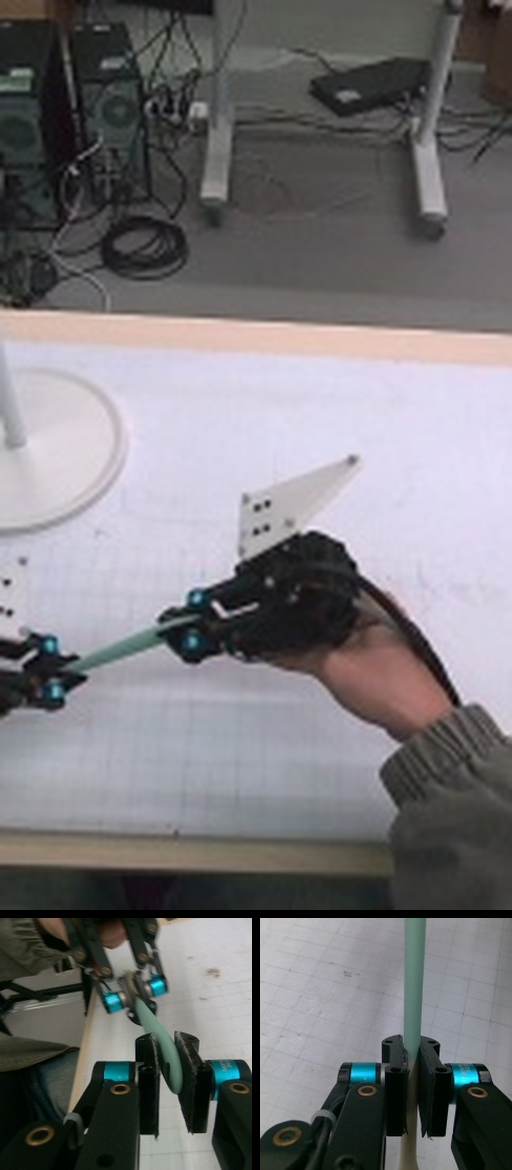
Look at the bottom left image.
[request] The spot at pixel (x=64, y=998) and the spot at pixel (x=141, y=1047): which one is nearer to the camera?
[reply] spot at pixel (x=141, y=1047)
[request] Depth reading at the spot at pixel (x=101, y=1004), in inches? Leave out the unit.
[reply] 12.8
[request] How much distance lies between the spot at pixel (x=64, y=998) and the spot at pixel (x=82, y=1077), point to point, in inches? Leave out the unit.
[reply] 52.8
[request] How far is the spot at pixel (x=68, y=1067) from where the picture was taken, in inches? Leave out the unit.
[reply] 14.6
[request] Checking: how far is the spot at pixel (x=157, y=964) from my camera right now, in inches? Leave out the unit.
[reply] 6.9
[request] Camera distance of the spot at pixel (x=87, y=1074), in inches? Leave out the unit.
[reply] 9.9
